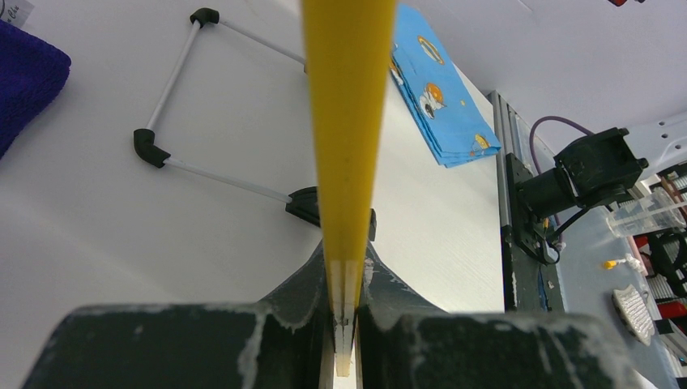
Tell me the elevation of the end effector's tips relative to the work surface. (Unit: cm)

~9.2 centimetres

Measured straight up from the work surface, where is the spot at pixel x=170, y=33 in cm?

~0.0 centimetres

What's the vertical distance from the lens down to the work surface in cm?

~20.0 centimetres

